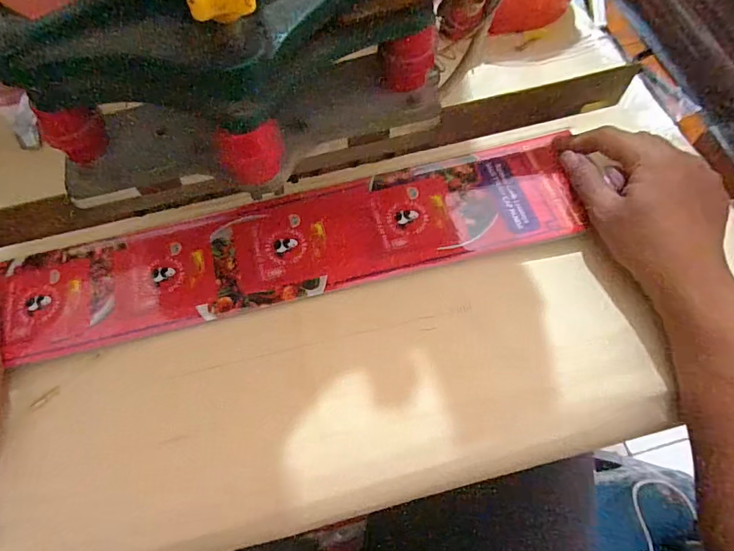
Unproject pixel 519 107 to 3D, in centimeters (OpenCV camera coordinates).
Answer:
(13.3, -14.9, 45.0)

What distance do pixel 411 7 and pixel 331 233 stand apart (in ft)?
0.591

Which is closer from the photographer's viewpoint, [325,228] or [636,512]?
[325,228]

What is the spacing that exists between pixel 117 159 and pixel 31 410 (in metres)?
0.208

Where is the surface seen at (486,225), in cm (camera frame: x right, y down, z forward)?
(9.7, -4.1, 41.6)

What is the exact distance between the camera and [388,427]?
1.157ft

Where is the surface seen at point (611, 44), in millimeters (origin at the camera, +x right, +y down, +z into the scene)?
(235, -226, 507)

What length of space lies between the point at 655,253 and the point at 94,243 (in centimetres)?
45.3

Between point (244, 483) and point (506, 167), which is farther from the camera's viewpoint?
point (506, 167)

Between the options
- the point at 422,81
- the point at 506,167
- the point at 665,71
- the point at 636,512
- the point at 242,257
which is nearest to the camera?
the point at 422,81

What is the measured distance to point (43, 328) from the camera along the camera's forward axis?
360 mm

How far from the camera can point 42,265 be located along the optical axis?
394mm

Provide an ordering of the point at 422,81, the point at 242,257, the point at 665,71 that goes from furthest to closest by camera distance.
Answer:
the point at 665,71, the point at 242,257, the point at 422,81

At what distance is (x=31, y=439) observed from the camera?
1.097 feet

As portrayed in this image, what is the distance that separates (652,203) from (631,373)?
0.127 meters

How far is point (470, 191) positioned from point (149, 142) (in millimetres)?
267

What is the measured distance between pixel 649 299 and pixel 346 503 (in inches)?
10.66

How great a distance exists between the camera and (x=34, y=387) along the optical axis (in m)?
0.341

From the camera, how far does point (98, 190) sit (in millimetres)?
309

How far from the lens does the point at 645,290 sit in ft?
1.255

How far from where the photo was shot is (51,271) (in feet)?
1.277

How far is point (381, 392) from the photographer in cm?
35.8

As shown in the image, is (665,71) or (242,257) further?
(665,71)
